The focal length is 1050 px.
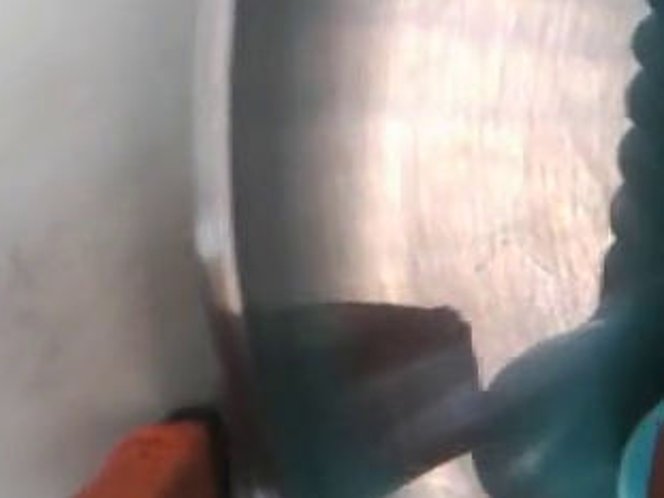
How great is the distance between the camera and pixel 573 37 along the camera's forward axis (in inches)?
4.95

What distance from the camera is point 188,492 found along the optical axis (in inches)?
4.08

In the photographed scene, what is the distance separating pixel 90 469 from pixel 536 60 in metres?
0.071

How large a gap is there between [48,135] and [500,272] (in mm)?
54

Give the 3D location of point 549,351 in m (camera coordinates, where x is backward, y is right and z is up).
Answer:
(-0.131, 0.027, -0.013)

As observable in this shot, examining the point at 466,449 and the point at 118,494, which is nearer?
the point at 118,494

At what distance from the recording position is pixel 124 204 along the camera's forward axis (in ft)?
0.400

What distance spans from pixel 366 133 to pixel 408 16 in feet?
0.047

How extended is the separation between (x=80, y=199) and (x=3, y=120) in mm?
12

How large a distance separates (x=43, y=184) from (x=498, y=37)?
2.14 inches

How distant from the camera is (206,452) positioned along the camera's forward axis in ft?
0.356

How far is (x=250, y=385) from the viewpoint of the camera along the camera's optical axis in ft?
0.390

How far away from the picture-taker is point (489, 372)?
129 mm

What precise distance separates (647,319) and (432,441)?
0.033 metres

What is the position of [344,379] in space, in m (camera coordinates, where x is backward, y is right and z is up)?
(-0.123, 0.002, -0.015)

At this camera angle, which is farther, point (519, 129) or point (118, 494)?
point (519, 129)

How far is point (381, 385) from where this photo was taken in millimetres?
125

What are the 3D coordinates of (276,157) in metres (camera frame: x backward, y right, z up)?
(-0.116, -0.006, 0.010)

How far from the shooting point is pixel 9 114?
11.7cm

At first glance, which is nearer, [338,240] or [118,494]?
[118,494]

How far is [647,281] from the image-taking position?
13.3 centimetres
